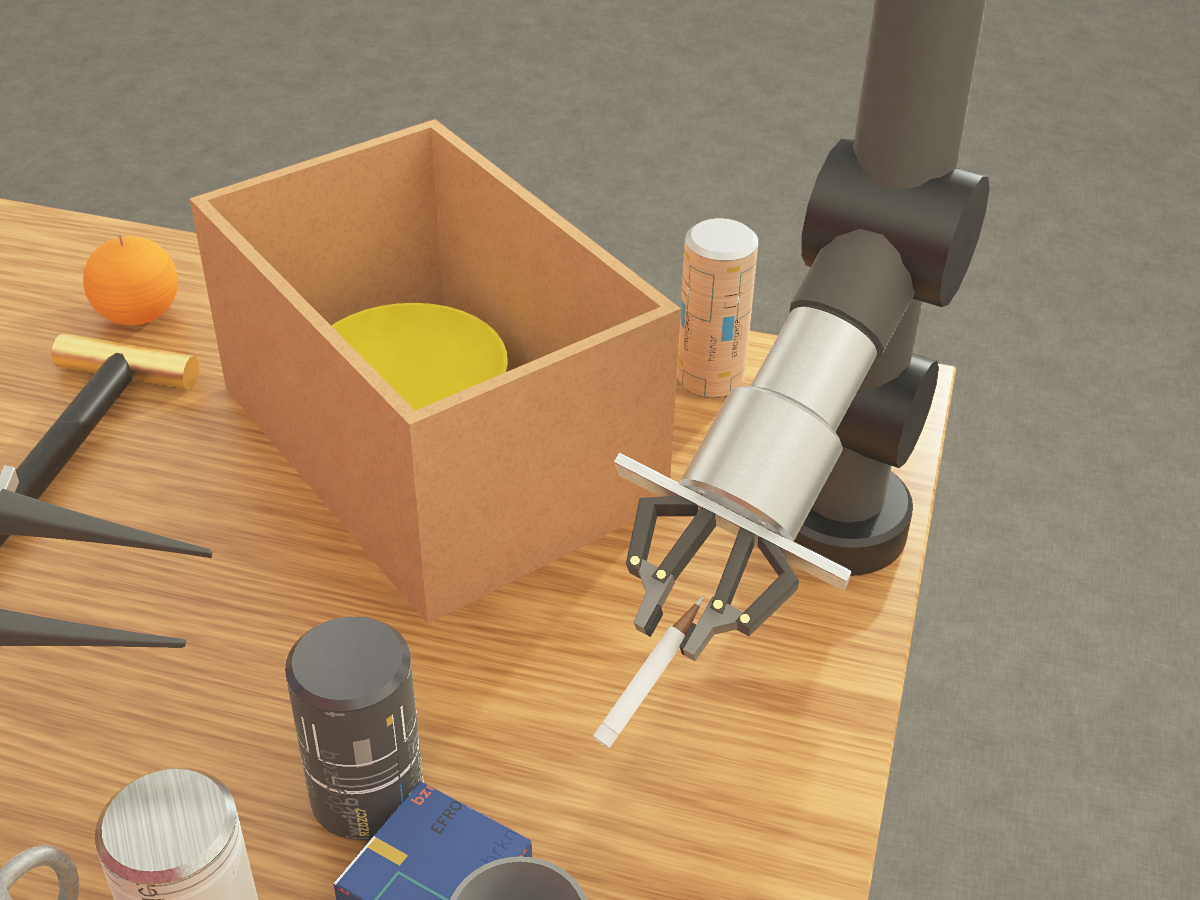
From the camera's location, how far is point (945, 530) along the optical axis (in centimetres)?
240.4

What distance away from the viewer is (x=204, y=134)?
3.331 metres

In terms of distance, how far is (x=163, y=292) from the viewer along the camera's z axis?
1.188 m

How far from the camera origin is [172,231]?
1320 millimetres

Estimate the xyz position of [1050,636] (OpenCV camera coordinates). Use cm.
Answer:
(67.5, 27.9, 223.5)

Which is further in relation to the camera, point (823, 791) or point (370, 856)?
point (823, 791)

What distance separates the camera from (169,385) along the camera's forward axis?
3.751 feet

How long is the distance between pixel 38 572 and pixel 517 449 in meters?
0.344

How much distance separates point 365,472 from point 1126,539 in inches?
69.01

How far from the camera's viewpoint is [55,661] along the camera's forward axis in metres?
0.944

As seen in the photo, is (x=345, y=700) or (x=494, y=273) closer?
(x=345, y=700)

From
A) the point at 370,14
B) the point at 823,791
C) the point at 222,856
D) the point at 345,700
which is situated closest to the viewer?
the point at 222,856

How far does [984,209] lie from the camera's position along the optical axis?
0.810 metres

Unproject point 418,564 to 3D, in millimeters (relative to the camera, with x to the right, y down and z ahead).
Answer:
(-115, 72, 942)

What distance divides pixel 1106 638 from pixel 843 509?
4.583 feet

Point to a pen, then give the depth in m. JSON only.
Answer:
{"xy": [645, 679], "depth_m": 0.741}

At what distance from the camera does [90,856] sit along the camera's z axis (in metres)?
0.837

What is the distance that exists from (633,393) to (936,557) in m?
1.493
